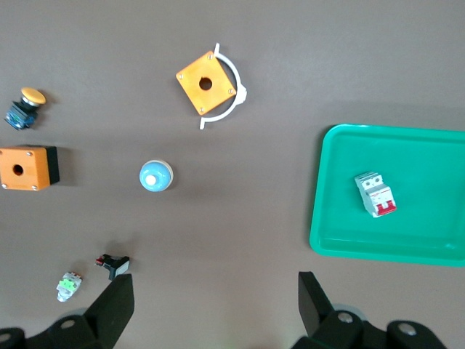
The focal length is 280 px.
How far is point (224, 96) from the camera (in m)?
0.464
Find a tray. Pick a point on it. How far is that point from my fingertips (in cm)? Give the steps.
Where the fingertips would meet: at (215, 278), depth ≈ 16.4 cm
Tray: at (420, 163), depth ≈ 53.1 cm
Forward = object depth - fingertip depth = 53.1 - 16.4 = 36.7 cm
Right of the fingertips ≈ 36.5 cm
Down from the fingertips ≈ -8.3 cm
Straight-line distance = √(forward² + right² + down²) = √(36.7² + 36.5² + (-8.3)²) = 52.4 cm
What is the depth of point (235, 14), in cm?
49.0
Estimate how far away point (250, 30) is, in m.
0.494
